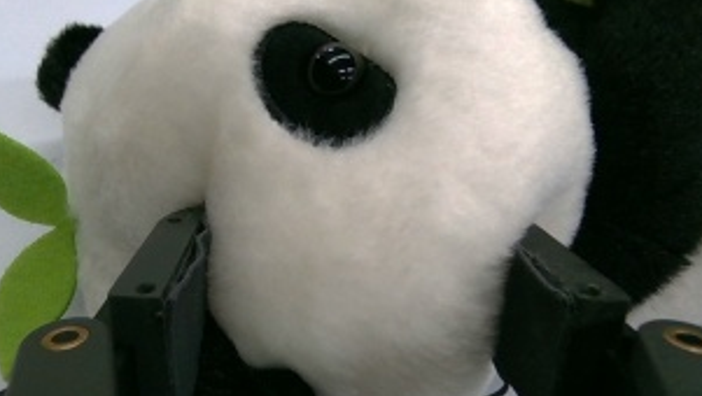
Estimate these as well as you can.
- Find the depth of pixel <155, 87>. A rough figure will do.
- 9 centimetres.
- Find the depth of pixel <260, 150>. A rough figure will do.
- 8 centimetres.
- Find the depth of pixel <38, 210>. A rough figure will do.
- 12 centimetres.
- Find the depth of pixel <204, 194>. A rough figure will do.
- 9 centimetres.
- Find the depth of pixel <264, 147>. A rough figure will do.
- 8 centimetres.
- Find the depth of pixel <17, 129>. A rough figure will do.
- 17 centimetres.
